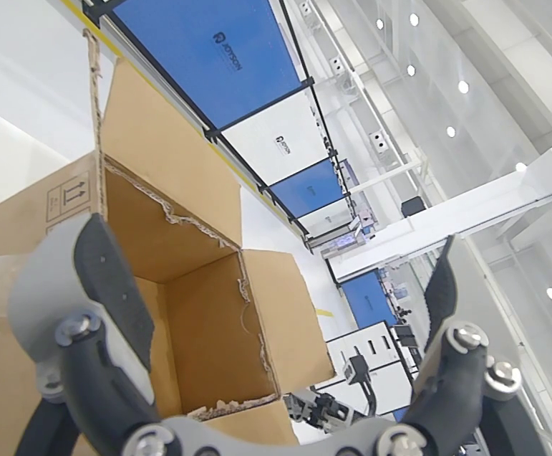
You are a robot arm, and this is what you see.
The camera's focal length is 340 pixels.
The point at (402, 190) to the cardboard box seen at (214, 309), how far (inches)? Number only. 267.3
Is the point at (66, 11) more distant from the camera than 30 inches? yes
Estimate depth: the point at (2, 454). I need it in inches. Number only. 8.8
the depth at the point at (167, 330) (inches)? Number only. 21.9
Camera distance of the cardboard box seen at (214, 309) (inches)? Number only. 21.0
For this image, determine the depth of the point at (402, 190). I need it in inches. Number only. 265.6
